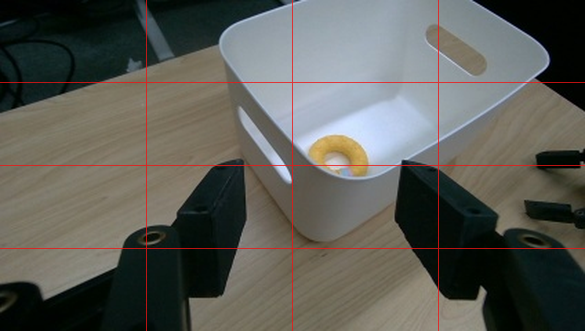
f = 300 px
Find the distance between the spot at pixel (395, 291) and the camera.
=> 29.0 centimeters
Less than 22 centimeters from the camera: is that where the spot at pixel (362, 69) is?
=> no
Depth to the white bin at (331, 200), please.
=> 21.0 centimeters
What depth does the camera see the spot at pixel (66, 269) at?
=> 27.7 centimeters
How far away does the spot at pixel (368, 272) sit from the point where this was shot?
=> 29.8 centimeters
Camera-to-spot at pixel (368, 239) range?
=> 31.6 centimeters
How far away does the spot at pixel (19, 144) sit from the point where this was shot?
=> 34.3 centimeters
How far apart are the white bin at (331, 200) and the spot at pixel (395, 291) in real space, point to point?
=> 14.6 centimeters
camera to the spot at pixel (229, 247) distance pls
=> 8.3 centimeters
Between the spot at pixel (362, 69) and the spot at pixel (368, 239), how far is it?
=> 23.1 centimeters
